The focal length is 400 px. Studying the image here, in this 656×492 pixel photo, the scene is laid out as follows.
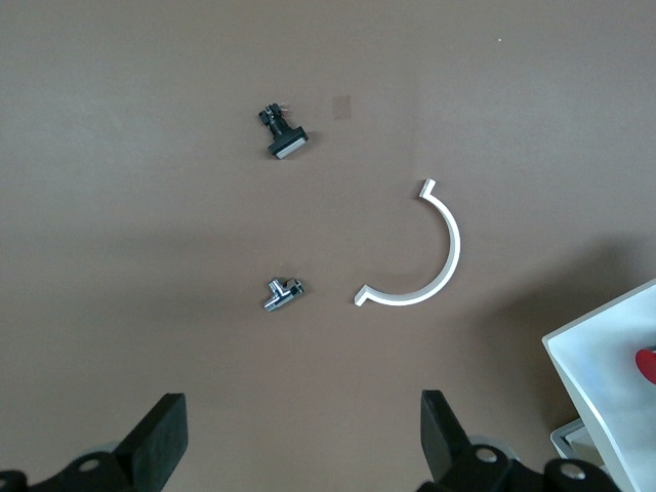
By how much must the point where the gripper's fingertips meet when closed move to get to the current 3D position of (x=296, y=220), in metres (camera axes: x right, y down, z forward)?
(-0.037, -0.103, 0.378)

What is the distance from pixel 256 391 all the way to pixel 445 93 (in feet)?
1.615

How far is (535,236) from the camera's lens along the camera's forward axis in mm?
543

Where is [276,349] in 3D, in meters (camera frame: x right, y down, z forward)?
(-0.080, 0.143, 0.577)

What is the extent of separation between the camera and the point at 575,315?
56.3 cm

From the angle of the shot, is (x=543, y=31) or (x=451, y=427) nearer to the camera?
(x=451, y=427)

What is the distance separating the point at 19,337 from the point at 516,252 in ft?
2.374

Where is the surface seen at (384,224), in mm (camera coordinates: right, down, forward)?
(73, -35, 542)

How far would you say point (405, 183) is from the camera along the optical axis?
53.2cm

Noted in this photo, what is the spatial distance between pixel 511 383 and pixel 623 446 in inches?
6.36

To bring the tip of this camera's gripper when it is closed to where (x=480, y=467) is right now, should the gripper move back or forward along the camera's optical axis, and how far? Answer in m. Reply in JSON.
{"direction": "back", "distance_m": 0.065}

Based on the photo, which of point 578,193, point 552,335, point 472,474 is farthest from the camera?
point 578,193

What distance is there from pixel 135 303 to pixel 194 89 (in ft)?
1.011

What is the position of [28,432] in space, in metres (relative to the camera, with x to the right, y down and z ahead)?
(-0.465, 0.279, 0.606)

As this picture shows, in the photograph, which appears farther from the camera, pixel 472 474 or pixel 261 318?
pixel 261 318

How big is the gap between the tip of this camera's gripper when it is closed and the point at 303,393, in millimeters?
452

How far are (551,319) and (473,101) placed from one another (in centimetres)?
32.4

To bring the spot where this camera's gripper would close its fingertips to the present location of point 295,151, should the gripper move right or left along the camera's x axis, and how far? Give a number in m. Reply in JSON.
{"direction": "left", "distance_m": 0.037}

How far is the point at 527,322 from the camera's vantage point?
566 mm

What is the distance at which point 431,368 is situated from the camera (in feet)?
1.905

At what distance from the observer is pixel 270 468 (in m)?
0.615

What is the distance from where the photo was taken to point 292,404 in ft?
1.948

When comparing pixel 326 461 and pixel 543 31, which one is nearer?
pixel 543 31

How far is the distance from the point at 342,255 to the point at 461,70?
0.935ft

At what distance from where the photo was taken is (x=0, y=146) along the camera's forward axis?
0.527m

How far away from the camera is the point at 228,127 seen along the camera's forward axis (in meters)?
0.521

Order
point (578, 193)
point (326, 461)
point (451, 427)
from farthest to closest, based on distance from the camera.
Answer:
1. point (326, 461)
2. point (578, 193)
3. point (451, 427)
